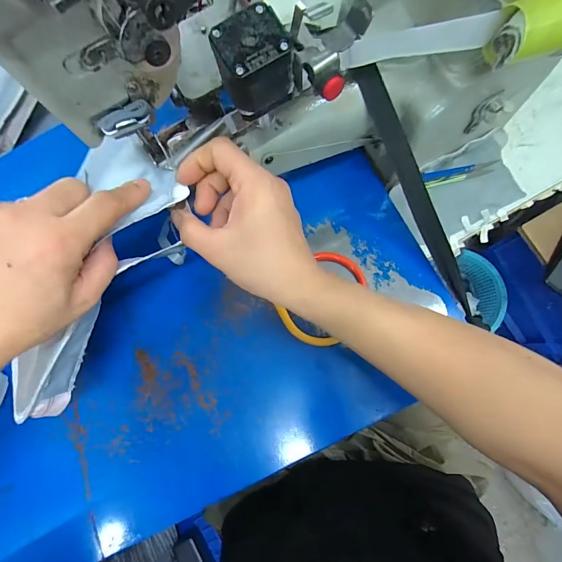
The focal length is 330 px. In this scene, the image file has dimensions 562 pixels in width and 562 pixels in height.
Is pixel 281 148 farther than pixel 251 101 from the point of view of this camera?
Yes

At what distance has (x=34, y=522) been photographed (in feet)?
1.231

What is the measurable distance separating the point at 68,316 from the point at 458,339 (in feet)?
0.876

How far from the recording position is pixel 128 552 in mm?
608

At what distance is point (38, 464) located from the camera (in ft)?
1.259

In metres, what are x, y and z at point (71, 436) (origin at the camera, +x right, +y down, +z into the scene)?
(-0.260, 0.193, 0.389)

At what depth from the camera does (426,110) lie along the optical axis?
13.08 inches

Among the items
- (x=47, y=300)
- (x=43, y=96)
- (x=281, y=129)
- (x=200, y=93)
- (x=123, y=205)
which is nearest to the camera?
(x=43, y=96)

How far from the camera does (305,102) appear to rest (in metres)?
0.309

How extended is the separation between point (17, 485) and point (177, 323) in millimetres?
279

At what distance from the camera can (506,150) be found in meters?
0.471

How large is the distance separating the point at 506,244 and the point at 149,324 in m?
0.878

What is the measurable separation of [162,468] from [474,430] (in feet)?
1.090

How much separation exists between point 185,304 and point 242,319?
0.072 metres

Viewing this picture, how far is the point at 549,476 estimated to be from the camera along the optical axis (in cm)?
20.4

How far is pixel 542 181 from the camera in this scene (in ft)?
1.505

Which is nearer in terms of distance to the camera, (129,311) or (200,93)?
(200,93)

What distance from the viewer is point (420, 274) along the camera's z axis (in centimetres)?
39.8

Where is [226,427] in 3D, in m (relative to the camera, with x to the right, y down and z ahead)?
(-0.065, 0.173, 0.374)

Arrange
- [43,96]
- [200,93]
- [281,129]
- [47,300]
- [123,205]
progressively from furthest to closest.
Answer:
[281,129], [200,93], [123,205], [47,300], [43,96]

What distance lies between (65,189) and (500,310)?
103.6 centimetres

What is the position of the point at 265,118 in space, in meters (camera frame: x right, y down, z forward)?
(-0.014, -0.131, 0.279)

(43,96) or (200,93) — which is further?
(200,93)
